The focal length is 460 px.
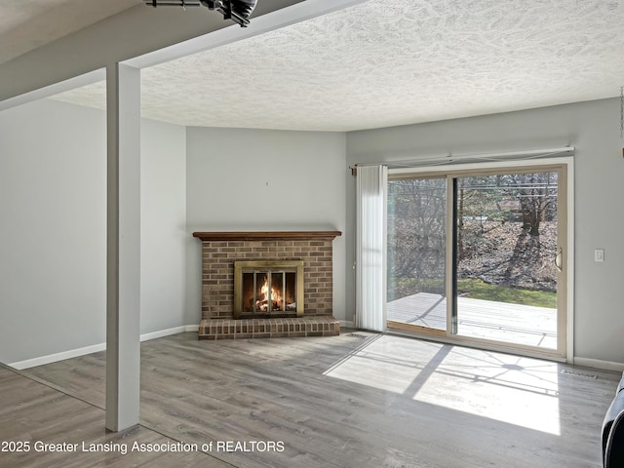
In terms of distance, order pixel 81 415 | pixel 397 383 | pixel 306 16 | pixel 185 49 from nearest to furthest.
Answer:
pixel 306 16, pixel 185 49, pixel 81 415, pixel 397 383

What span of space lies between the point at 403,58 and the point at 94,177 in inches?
134

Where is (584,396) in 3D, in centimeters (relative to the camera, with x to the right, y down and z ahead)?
(217, 129, 367)

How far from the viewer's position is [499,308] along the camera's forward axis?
16.5ft

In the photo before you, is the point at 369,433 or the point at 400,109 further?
the point at 400,109

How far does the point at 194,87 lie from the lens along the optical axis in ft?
13.6

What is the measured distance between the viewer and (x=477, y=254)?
204 inches

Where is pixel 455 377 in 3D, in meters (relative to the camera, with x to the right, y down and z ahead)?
(1.28, 1.28, 4.11)

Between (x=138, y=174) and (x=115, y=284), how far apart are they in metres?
0.73

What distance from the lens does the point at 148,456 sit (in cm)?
263

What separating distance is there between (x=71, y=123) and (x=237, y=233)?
2156 mm

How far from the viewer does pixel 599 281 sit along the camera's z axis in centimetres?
439

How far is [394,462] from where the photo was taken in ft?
8.64

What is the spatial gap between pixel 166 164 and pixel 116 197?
2.78 metres

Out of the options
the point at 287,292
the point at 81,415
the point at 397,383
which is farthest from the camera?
the point at 287,292

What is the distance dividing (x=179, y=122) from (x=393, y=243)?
3.01 m

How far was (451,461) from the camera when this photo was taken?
104 inches

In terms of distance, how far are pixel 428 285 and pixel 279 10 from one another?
408cm

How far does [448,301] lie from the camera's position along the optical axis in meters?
5.32

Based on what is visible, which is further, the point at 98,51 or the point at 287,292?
the point at 287,292

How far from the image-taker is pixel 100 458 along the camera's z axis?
8.53 ft

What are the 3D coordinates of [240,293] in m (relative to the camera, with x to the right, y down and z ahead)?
(-0.89, 0.75, 5.76)

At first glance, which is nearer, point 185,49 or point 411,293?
point 185,49
